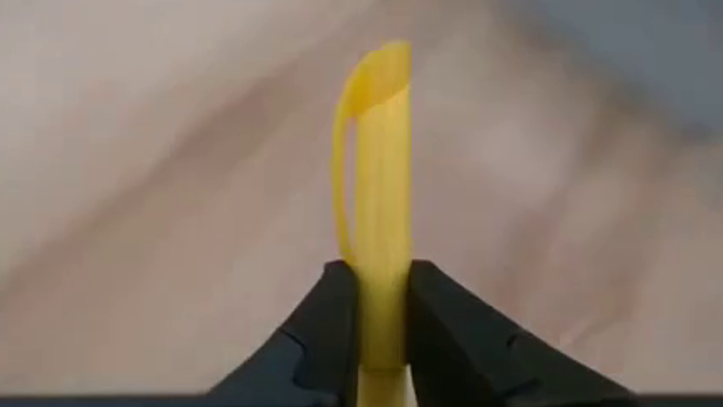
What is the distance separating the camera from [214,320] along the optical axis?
0.17 m

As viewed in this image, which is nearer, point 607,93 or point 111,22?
point 111,22

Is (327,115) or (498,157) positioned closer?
(327,115)

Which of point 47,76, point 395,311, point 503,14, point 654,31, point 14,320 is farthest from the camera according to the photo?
point 503,14

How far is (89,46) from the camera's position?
208 millimetres

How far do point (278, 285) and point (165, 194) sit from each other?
0.05 metres

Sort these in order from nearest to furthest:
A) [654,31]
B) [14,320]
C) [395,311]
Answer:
[395,311] < [14,320] < [654,31]

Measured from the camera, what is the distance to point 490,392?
2.45 inches

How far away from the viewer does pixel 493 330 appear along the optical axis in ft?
0.25

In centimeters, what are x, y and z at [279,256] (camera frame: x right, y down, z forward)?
(-2.9, 1.9, 19.0)

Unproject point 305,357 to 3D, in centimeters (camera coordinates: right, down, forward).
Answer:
(-0.7, 1.9, 6.7)

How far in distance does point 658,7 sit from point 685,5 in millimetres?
12

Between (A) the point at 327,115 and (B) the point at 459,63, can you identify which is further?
(B) the point at 459,63

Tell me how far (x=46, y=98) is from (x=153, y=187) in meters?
0.05

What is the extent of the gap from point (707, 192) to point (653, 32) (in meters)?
0.09

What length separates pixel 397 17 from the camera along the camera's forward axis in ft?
0.95

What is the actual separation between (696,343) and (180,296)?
0.708 feet

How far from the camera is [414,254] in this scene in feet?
0.70

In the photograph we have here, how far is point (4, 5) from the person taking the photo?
8.01 inches

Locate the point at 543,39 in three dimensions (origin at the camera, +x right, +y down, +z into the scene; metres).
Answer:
(0.109, -0.099, 0.331)

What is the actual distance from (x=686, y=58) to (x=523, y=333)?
0.29 meters

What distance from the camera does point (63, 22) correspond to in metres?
0.21

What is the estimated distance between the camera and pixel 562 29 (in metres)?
0.34
